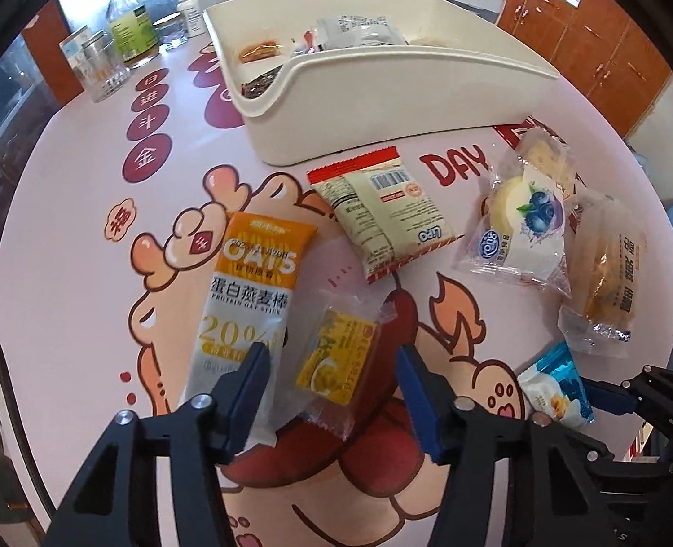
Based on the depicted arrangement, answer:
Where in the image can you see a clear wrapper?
(336, 362)

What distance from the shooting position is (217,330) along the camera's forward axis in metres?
0.12

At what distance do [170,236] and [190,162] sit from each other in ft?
0.23

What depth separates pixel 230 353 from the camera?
0.12m

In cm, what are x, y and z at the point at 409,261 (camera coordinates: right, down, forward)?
(4.4, -0.7, 16.3)

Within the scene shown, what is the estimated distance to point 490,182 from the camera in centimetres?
19.2

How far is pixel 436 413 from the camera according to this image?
7.1 cm

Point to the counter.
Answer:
(75, 254)

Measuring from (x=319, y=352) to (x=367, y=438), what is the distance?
56 millimetres

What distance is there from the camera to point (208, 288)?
0.15 meters

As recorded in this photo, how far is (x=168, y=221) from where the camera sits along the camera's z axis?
0.550ft

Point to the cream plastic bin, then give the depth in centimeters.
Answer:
(421, 92), 15.3 centimeters

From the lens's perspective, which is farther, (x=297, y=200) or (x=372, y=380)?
(x=297, y=200)

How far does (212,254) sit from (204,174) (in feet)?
0.23

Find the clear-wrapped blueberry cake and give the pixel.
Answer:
(520, 236)

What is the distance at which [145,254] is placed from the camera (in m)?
0.16

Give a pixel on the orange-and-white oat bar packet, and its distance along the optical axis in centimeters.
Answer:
[250,294], 13.2 centimeters

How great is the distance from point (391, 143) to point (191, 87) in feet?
0.80

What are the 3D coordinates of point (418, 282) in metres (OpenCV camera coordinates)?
(0.048, 0.005, 0.159)

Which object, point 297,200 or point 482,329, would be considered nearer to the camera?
point 482,329

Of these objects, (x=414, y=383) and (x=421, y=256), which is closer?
(x=414, y=383)

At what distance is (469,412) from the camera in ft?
0.23
